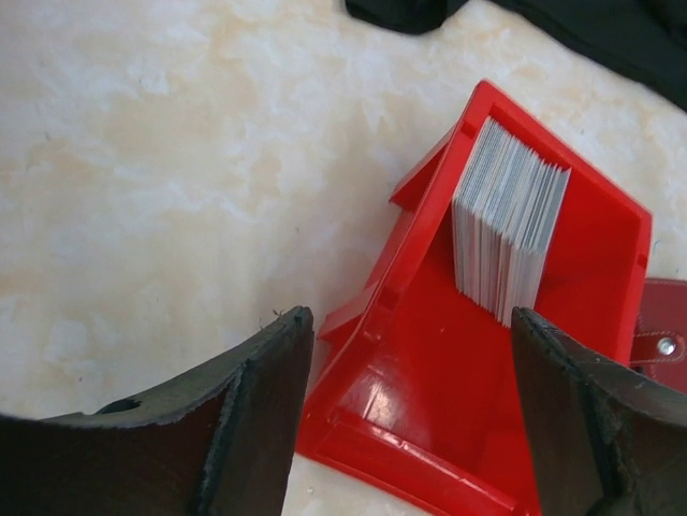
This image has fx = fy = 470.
How much farther forward along the tool axis is the glossy bright red plastic bin at (413, 418) than the fingertips?
0.9cm
sideways move needed to align with the glossy bright red plastic bin at (413, 418)?
0.2cm to the right
